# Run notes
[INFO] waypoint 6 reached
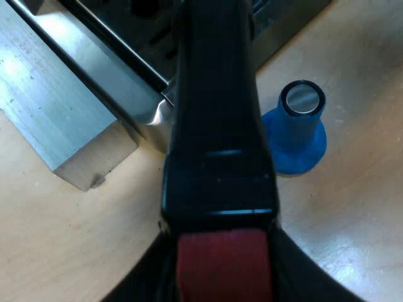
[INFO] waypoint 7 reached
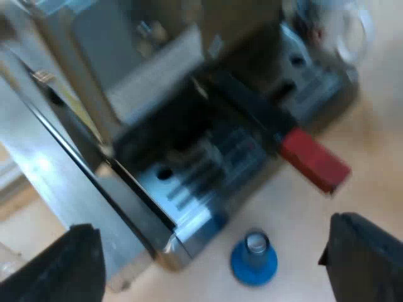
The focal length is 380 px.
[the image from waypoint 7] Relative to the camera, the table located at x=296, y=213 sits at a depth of 447 mm.
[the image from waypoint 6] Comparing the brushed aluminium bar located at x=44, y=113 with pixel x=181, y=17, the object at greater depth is the brushed aluminium bar located at x=44, y=113.
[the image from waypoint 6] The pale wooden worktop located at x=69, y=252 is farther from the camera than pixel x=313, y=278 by 198 mm.
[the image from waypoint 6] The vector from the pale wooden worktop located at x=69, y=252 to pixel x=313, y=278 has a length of 233 mm.
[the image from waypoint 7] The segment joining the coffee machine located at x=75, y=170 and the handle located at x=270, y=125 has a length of 257 mm.
